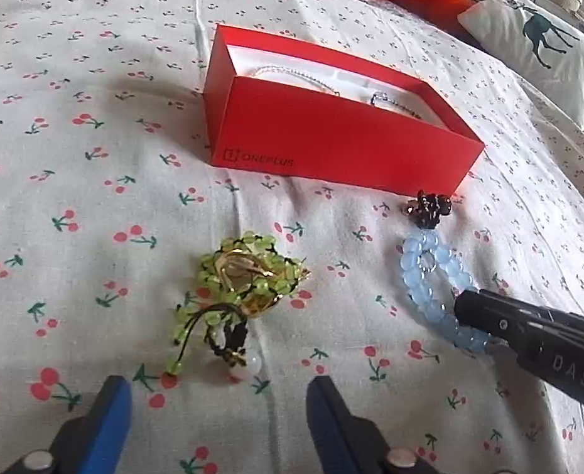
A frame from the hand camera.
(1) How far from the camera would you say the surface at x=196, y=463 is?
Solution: ~10.3 cm.
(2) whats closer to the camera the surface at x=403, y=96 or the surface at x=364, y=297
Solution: The surface at x=364, y=297.
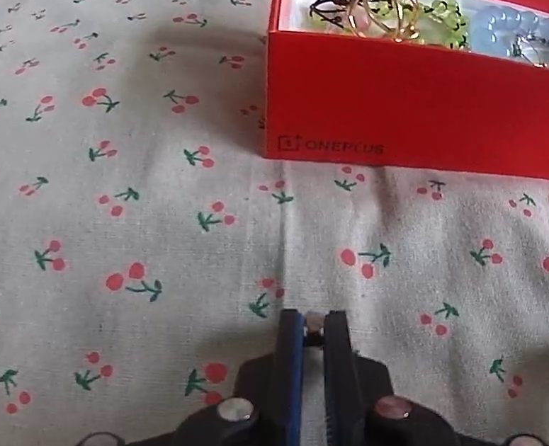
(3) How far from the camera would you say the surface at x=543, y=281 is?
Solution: ~13.8 cm.
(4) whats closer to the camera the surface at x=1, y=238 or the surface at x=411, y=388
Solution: The surface at x=411, y=388.
